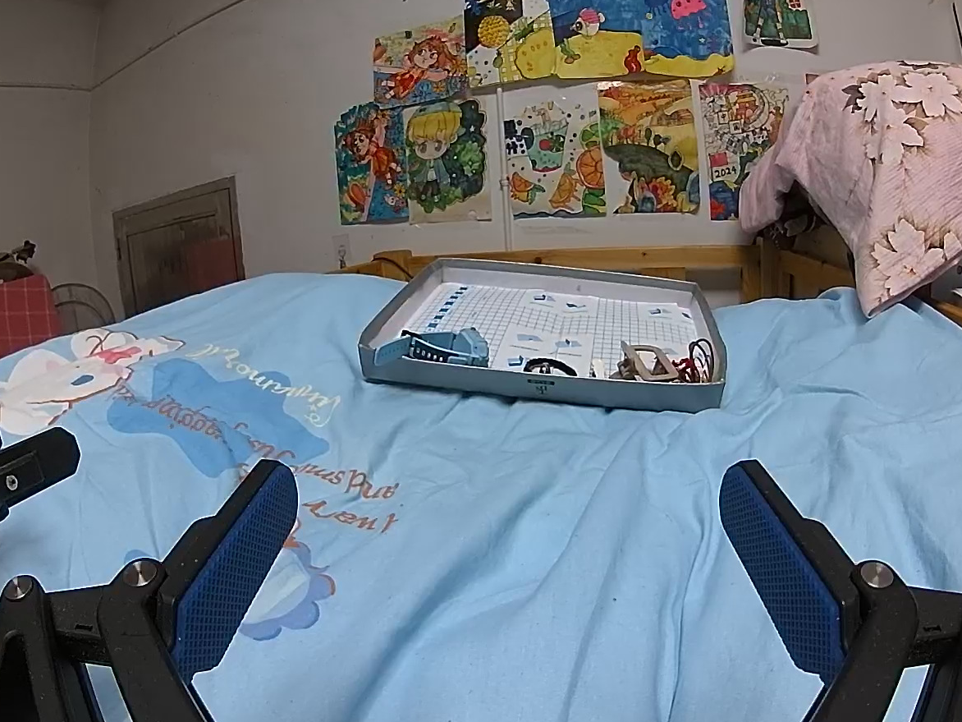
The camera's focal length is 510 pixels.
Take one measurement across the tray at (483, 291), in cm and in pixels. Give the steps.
Physical span ≈ 37.6 cm
Opposite edges: (376, 316), (725, 351)
Span in the image = √((725 - 376)² + (351 - 316)²) = 351 px
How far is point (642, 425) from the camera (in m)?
0.378
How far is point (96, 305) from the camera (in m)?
1.718
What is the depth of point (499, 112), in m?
1.334
